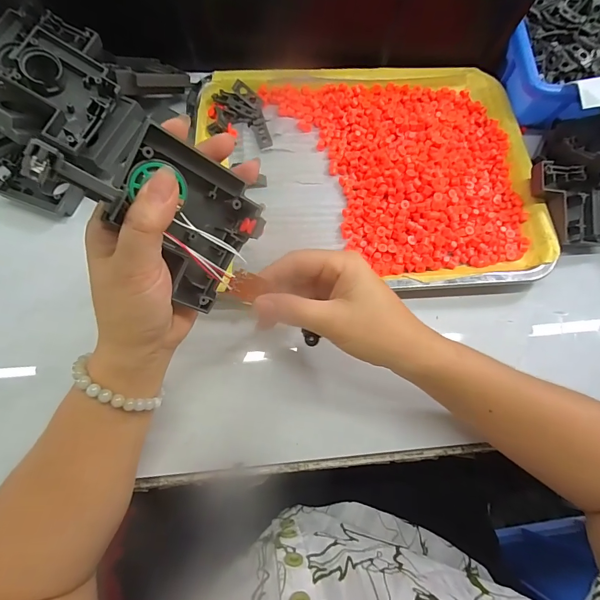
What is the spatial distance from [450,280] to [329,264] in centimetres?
14.9

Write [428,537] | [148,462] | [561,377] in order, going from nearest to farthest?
[148,462] < [561,377] < [428,537]

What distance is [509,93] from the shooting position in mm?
407

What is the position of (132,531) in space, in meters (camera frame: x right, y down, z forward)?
(-0.228, 0.316, 0.493)

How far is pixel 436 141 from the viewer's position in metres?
0.369

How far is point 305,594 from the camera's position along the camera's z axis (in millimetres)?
221

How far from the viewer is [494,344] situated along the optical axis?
0.338m

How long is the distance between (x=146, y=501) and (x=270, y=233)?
426 millimetres

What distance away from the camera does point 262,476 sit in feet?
0.973

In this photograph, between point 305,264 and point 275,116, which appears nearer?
point 305,264

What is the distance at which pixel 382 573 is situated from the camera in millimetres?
231

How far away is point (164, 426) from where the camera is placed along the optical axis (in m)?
0.296

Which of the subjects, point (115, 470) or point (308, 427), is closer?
point (115, 470)

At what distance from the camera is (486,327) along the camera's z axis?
0.342 meters

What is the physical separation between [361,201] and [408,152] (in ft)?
0.231

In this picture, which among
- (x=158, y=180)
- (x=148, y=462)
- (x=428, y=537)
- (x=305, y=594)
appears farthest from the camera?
(x=428, y=537)

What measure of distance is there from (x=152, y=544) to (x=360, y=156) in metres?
0.569

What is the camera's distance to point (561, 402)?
0.244 m

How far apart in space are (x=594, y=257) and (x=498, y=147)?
0.151 meters

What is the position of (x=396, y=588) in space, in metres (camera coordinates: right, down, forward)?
(0.059, 0.175, 0.218)

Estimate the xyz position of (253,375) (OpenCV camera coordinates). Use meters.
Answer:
(-0.041, 0.067, 0.319)

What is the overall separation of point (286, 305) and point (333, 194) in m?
0.185

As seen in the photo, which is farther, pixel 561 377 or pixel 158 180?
pixel 561 377
